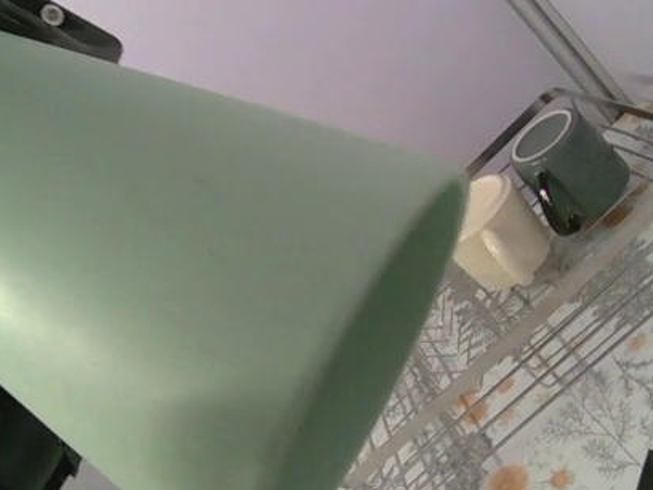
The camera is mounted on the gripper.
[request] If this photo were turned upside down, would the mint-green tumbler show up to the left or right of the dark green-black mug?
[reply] Right.
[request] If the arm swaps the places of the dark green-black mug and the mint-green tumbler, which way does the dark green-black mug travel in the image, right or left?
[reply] Left.
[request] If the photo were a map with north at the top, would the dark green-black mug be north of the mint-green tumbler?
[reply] Yes.
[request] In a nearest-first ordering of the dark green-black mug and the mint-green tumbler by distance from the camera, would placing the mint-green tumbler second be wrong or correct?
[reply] Wrong.
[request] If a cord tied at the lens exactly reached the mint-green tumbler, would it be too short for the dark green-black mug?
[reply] Yes.
